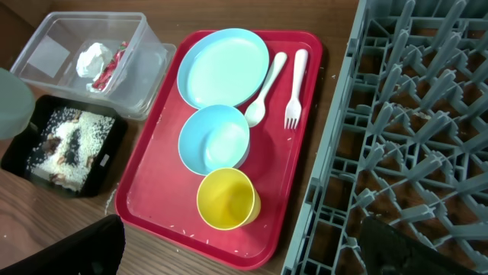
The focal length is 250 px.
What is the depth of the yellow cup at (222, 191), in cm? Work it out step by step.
Physical size: about 8.7 cm
Endpoints: (212, 171), (240, 226)
Size in pixels = sqrt((240 - 212)^2 + (226 - 171)^2) = 62 px
Distance = focal length * physical size / size in pixels = 250 * 8.7 / 62 = 35.1 cm
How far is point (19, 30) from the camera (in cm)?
76.9
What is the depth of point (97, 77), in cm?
55.0
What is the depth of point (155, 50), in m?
0.508
